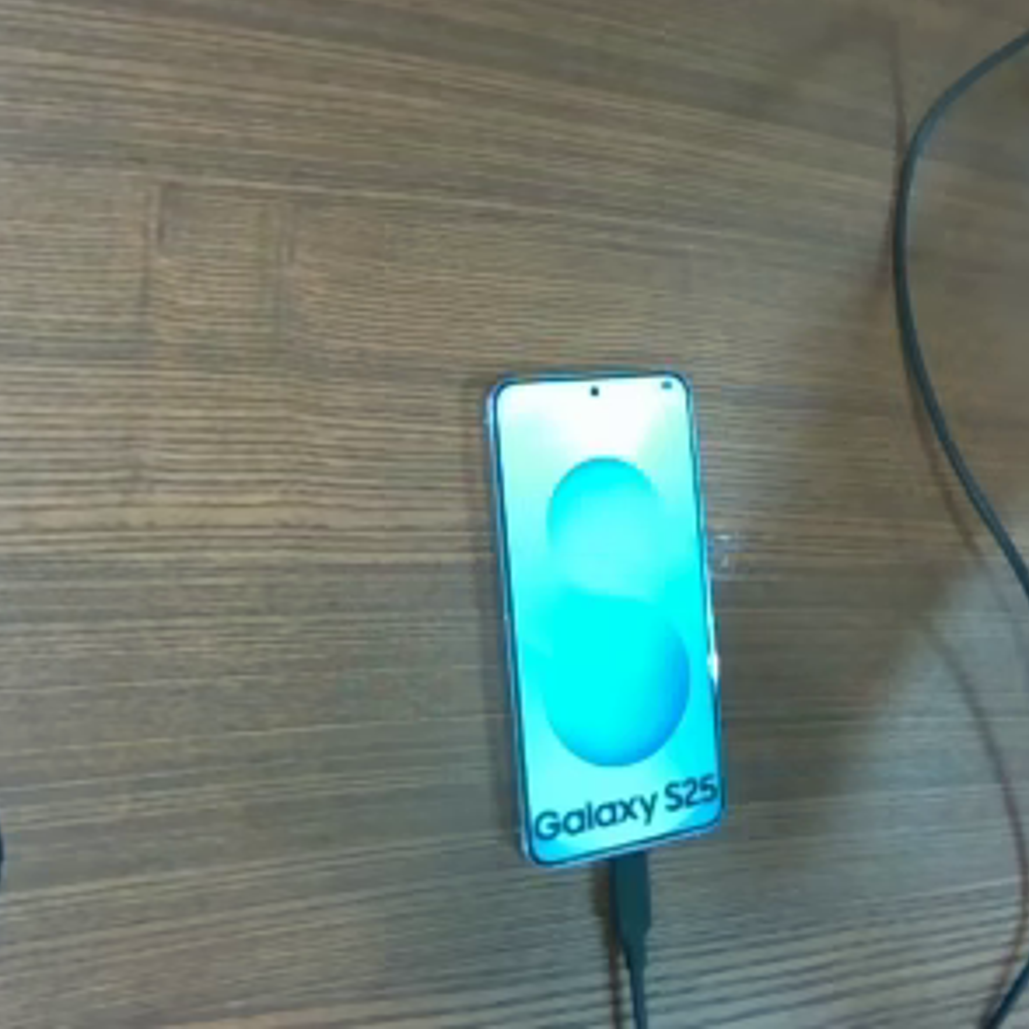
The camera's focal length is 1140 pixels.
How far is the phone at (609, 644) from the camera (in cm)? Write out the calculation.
Physical size ~ 14.5 cm
Edges: (587, 376), (627, 847)
Size in the image = sqrt((627 - 587)**2 + (847 - 376)**2) = 473 px
Depth = focal length * physical size / size in the image = 1140 * 14.5 / 473 = 34.9 cm
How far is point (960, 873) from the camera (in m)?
0.415
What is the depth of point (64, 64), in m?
0.302
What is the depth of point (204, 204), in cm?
31.6
